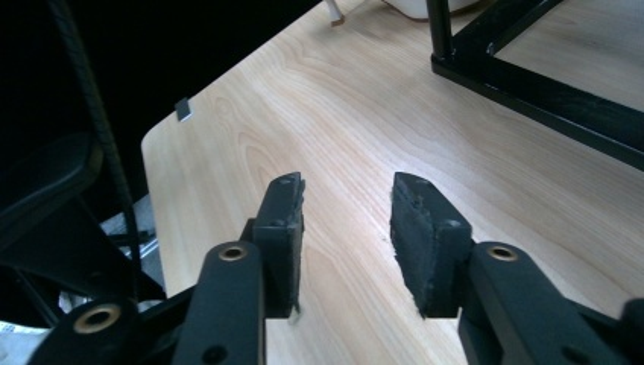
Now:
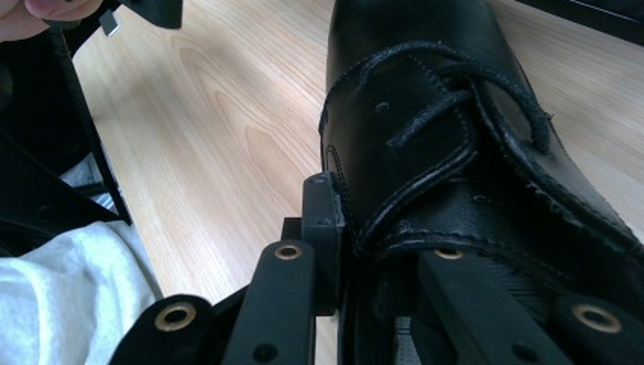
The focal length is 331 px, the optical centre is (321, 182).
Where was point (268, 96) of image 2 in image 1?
[332, 215]
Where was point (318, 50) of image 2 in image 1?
[388, 175]
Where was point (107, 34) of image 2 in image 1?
[179, 119]
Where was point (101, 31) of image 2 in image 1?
[174, 115]
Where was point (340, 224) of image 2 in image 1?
on the gripper
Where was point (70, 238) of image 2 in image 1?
hidden
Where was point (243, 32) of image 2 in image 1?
[311, 141]
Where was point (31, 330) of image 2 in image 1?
out of view
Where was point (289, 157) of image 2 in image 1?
[351, 291]
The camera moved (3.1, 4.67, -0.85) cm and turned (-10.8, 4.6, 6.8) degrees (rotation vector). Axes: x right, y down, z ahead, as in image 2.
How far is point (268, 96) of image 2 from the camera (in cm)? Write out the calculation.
Same point in image 1: (332, 215)
Lens distortion: small
With the camera's turn undone = (332, 215) rotated by (10.8, -4.6, -6.8) degrees = (306, 153)
Disparity in y = 153 − 96 = 57 px
Pixels from centre = 153 − 182 = -29 px
Depth = (focal length × move down − pixels from centre × move ahead) / disparity = (331 × 4.67 − (-29) × (-0.85)) / 57 = (1545.77 − 24.65) / 57 = 1521.12 / 57 = 26.7 cm
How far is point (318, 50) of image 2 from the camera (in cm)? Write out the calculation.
Same point in image 1: (388, 175)
Lens distortion: small
With the camera's turn undone = (388, 175) rotated by (10.8, -4.6, -6.8) degrees = (357, 106)
Disparity in y = 106 − 50 = 56 px
Pixels from centre = 106 − 182 = -76 px
Depth = (focal length × move down − pixels from centre × move ahead) / disparity = (331 × 4.67 − (-76) × (-0.85)) / 56 = (1545.77 − 64.6) / 56 = 1481.17 / 56 = 26.4 cm
